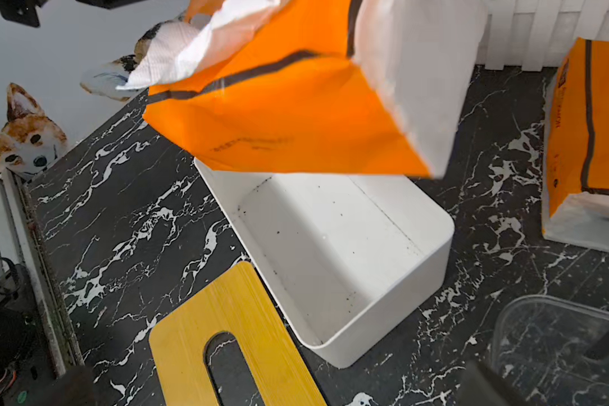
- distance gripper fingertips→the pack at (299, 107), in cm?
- It's 10.2cm.
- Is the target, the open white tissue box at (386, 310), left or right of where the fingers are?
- Right, as far as I can tell.
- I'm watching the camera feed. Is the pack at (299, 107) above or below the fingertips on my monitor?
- The pack at (299, 107) appears above the fingertips in the photo.
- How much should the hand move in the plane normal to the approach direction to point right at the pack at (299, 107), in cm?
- To center the pack at (299, 107) on the tool axis, the gripper moves 0.7cm to the right and 3.7cm up.
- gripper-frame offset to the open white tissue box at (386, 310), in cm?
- You'd move 7.5cm to the right, 11.6cm down and 13.6cm forward.
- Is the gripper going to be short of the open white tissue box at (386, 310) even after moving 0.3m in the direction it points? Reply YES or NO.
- NO.
